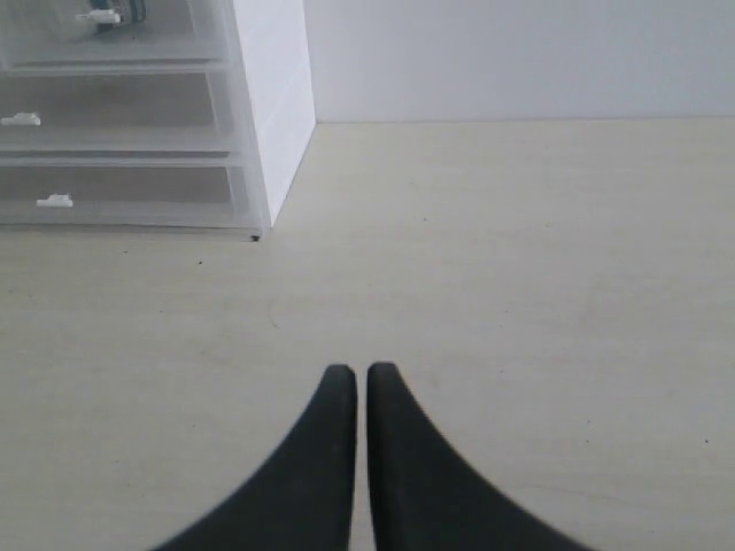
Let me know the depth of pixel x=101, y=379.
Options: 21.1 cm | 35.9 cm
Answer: 35.9 cm
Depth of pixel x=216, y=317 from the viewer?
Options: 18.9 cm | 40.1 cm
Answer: 40.1 cm
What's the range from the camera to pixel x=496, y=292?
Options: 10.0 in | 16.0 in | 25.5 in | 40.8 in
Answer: 16.0 in
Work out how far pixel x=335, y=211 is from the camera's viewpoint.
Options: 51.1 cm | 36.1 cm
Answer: 51.1 cm
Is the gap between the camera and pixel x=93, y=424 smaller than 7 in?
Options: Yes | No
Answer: No
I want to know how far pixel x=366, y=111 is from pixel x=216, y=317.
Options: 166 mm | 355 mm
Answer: 355 mm
